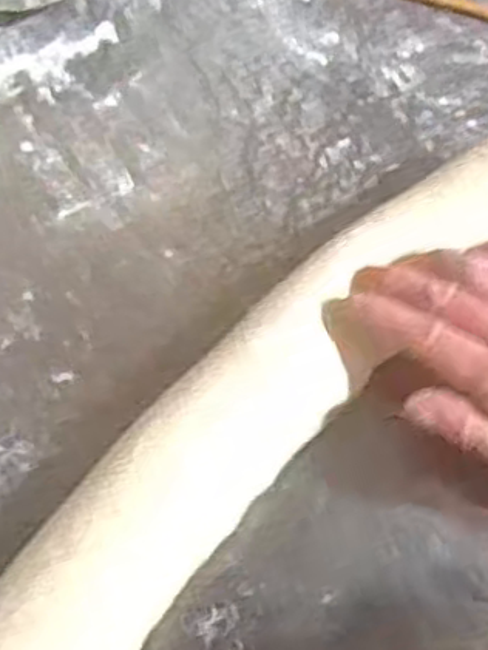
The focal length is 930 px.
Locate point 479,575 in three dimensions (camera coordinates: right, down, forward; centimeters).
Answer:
(11.7, 12.3, 46.2)

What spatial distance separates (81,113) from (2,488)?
0.211 meters

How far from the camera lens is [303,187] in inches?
20.34

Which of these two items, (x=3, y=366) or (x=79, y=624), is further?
(x=3, y=366)

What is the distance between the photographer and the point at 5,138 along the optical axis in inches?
21.11

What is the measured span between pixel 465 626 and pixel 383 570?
47mm

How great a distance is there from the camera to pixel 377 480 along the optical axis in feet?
1.577

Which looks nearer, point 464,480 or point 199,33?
point 464,480

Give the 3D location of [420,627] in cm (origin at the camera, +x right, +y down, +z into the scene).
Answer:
(8.6, 14.5, 45.5)

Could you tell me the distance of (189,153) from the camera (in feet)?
1.727

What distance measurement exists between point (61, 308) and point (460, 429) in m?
0.233

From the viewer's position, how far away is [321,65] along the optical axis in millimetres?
535

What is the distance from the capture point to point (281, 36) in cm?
54.0

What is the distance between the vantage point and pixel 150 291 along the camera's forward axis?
510 millimetres

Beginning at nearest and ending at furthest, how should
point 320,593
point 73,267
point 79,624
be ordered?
point 79,624
point 320,593
point 73,267

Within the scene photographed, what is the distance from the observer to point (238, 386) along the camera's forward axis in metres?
0.437

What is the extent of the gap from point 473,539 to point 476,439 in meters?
0.100

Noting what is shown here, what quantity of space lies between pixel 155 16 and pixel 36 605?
332mm

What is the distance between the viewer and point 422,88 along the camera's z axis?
529mm

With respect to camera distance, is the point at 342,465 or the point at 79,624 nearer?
the point at 79,624

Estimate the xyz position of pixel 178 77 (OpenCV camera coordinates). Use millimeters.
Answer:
(-38, -144, 537)

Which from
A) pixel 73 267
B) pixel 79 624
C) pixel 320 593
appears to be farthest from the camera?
pixel 73 267

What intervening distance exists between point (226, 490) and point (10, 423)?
0.131 meters
